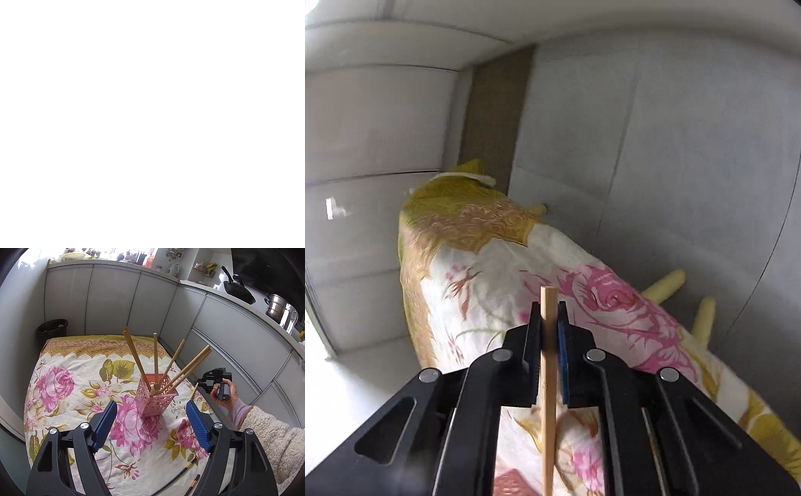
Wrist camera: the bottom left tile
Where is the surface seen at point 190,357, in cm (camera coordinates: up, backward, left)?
(12.6, -95.5, -32.2)

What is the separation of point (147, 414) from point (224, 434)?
0.251 metres

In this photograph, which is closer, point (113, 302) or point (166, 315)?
point (113, 302)

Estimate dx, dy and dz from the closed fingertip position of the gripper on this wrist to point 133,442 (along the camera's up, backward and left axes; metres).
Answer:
(-0.132, -0.112, 0.045)

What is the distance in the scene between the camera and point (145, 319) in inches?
42.78

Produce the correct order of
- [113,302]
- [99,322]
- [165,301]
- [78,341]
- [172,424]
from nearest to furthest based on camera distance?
[172,424] → [78,341] → [113,302] → [99,322] → [165,301]

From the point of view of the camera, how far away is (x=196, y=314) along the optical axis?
821mm

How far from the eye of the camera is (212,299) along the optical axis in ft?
2.171

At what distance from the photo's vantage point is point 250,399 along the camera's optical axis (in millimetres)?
521

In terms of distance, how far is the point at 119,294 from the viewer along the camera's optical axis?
793 millimetres

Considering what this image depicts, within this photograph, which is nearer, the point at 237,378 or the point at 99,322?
the point at 237,378

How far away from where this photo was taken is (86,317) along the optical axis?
80.4cm

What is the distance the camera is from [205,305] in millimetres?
729

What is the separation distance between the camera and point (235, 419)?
0.277 m

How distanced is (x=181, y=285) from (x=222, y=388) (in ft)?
3.426

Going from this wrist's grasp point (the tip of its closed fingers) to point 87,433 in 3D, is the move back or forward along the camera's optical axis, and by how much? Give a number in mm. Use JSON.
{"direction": "back", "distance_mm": 61}

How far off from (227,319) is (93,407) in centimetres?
85.5

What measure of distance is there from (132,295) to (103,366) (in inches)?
31.02

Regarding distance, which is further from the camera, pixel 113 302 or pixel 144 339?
pixel 113 302

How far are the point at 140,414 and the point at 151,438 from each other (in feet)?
0.235

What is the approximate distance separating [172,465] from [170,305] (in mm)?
1264

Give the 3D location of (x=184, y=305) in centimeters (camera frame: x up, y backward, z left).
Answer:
(61.0, -91.1, -29.1)

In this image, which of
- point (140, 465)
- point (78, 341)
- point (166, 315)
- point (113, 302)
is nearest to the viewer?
point (140, 465)

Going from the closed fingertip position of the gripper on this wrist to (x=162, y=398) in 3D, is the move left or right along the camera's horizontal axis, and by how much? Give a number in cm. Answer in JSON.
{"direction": "right", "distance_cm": 2.3}

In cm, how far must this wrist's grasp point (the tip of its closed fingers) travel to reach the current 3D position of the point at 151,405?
14.5

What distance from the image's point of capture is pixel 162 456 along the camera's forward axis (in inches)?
9.16

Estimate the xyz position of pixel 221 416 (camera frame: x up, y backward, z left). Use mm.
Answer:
(-322, -730, -518)
